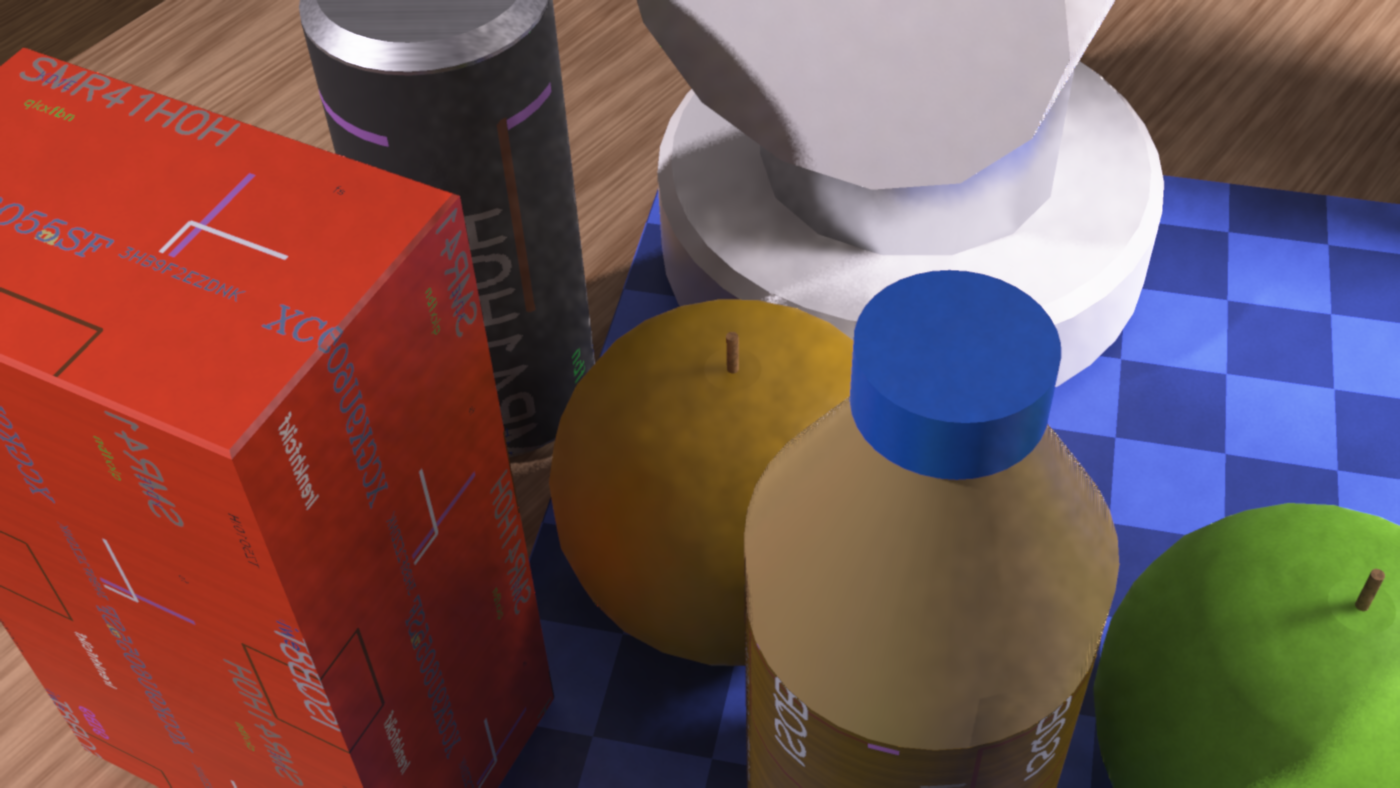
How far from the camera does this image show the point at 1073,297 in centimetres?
41.2

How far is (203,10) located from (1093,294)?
326mm

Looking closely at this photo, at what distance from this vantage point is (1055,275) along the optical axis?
16.36 inches

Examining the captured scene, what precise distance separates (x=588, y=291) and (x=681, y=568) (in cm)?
15.0

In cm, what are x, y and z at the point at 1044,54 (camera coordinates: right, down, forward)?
(7.0, -6.9, 33.1)

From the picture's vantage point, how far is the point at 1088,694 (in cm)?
37.6

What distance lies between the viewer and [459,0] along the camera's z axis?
0.334 m

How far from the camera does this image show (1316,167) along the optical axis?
492 mm

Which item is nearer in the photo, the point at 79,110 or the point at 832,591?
the point at 832,591

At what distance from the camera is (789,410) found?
1.102 ft

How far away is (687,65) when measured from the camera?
383 mm

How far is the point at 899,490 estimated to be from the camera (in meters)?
0.242

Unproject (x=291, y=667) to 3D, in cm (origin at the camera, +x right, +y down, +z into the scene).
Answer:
(-6.9, 4.6, 27.2)

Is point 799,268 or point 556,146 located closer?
point 556,146

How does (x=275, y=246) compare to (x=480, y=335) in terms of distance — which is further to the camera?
(x=480, y=335)

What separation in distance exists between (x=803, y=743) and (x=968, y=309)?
0.086 metres

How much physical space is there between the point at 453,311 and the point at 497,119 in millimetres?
84

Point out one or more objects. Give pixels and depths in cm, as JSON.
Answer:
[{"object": "can", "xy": [484, 146], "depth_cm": 34.4}, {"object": "box", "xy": [251, 453], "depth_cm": 22.8}]
